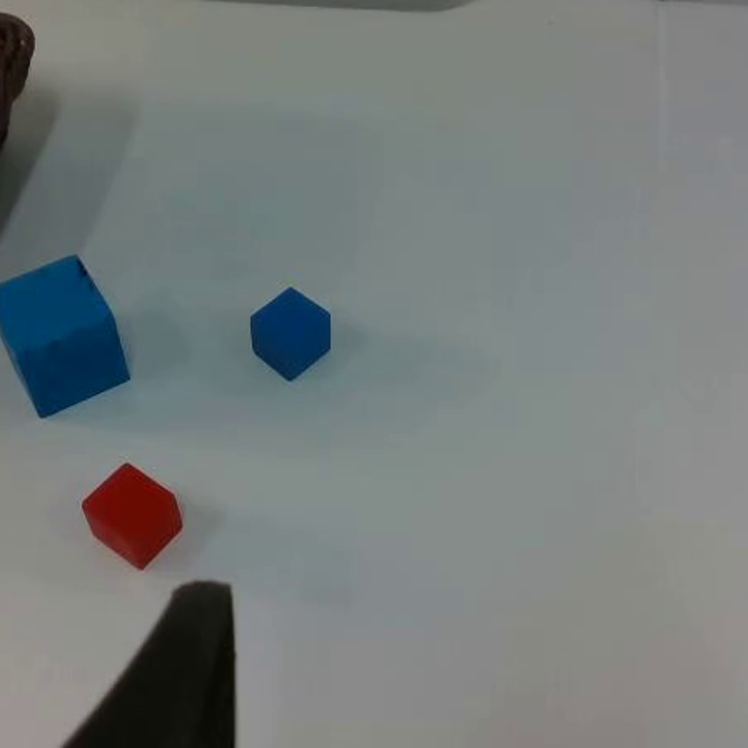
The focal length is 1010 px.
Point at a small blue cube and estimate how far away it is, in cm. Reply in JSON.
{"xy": [289, 326], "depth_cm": 49.5}
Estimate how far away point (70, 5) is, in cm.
75.6
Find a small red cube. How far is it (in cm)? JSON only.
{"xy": [134, 515], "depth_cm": 43.1}
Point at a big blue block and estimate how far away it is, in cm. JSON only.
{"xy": [55, 323], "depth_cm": 47.4}
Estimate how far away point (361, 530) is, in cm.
45.0
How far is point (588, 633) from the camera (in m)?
0.412
